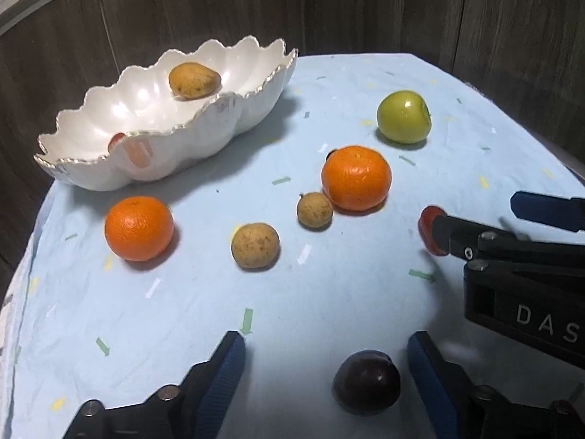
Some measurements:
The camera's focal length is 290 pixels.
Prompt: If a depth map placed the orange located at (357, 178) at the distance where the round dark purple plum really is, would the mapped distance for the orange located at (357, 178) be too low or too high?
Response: Too low

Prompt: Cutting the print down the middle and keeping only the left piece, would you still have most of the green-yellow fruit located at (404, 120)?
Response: No

